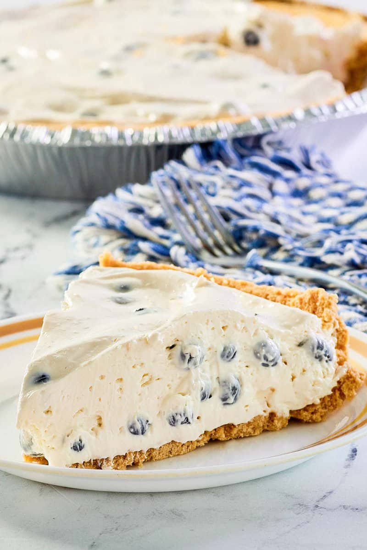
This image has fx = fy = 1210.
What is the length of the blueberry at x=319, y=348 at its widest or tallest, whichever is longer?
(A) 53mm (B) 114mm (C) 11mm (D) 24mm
C
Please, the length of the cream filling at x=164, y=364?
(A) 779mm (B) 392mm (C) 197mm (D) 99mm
D
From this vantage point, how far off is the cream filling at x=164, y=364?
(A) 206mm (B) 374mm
B
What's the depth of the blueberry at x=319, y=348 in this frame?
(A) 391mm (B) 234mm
A
